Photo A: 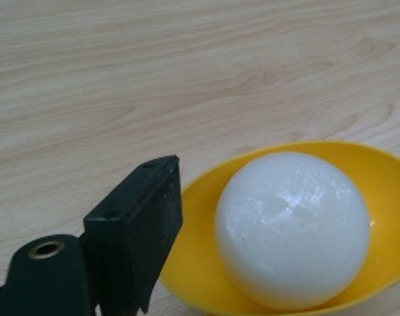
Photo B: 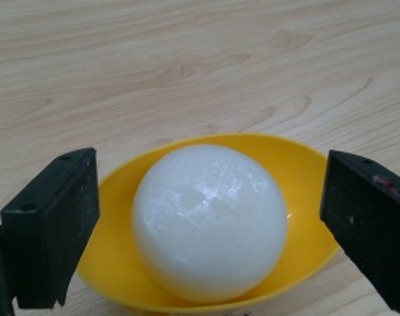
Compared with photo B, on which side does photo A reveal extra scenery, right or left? left
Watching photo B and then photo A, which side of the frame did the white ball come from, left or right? left
